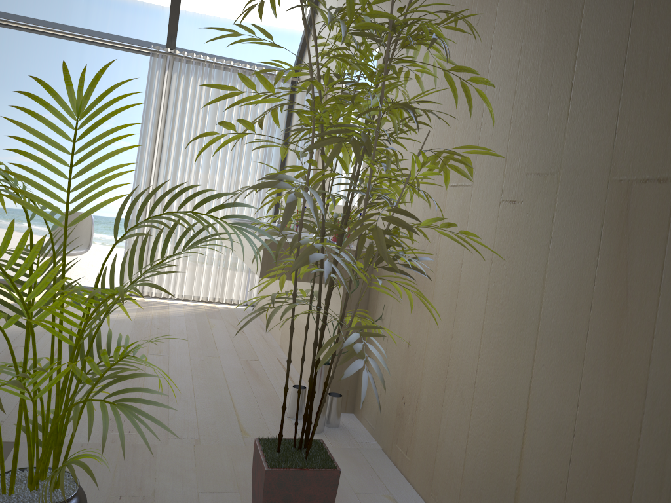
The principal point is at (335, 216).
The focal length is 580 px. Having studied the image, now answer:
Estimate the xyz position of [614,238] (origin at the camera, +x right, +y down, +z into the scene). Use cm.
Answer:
(63, 5, 130)

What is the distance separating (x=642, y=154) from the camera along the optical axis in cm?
125

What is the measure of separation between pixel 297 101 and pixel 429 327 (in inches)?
133

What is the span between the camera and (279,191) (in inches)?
69.5

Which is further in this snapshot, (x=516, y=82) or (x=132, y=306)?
(x=132, y=306)

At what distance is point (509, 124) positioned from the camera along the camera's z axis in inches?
69.9

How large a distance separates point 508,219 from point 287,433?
133 centimetres

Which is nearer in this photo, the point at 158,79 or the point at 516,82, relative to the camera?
the point at 516,82

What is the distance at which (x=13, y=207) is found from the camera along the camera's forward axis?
538 inches

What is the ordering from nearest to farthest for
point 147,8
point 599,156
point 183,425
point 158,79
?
1. point 599,156
2. point 183,425
3. point 158,79
4. point 147,8

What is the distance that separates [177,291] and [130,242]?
0.57m

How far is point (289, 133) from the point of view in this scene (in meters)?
5.24

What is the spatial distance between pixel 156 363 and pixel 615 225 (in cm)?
253

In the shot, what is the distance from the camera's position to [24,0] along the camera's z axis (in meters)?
13.5

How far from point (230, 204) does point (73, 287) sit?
1.57 ft

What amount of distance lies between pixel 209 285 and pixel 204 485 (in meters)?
3.18

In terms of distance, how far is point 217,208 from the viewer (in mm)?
1434

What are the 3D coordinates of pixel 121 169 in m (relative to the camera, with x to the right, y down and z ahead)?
(-5.35, -1.17, 14.52)

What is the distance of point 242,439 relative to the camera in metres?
2.28

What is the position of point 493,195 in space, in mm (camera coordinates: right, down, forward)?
(493, -66, 1809)

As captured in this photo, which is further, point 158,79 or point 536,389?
point 158,79

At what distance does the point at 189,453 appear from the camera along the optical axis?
209cm

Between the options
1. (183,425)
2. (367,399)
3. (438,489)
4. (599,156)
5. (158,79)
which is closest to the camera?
(599,156)
